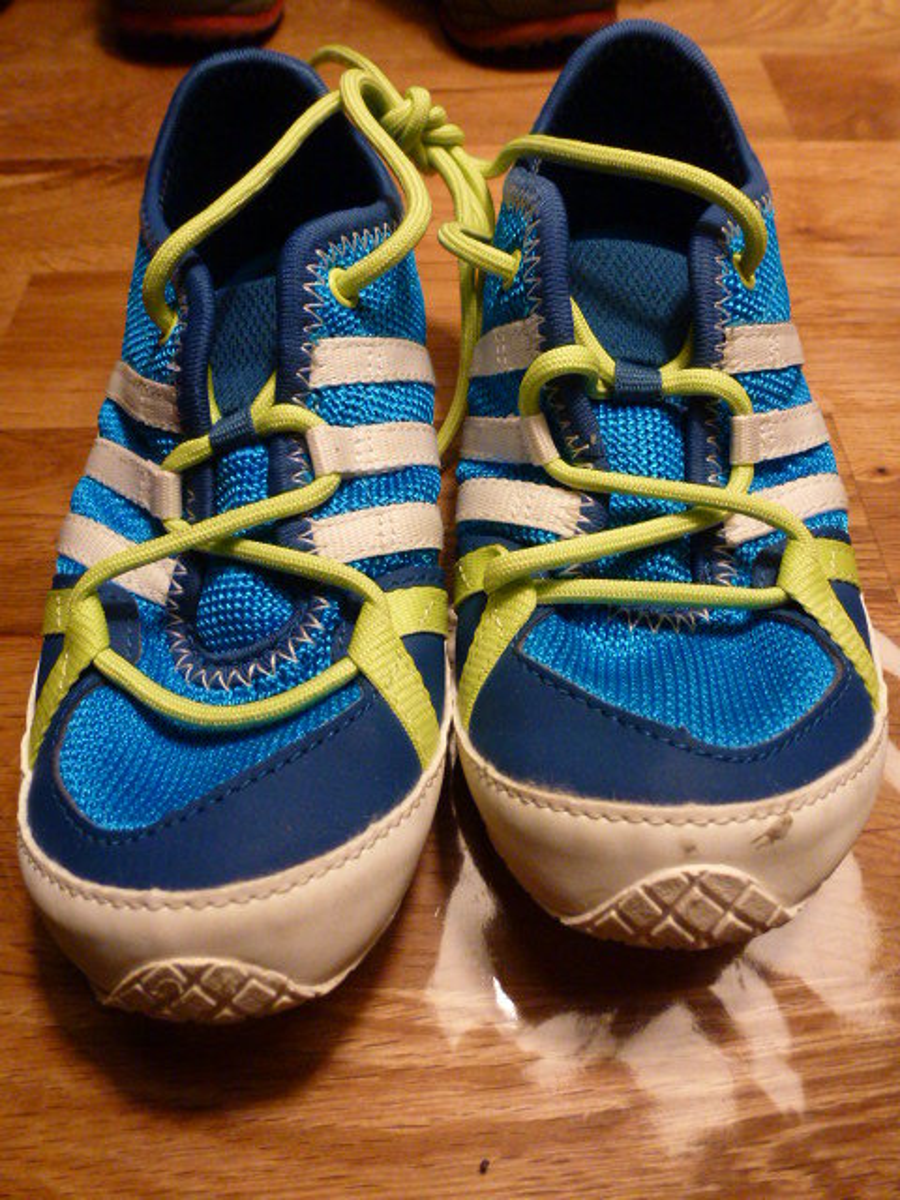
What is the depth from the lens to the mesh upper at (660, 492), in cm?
18.7
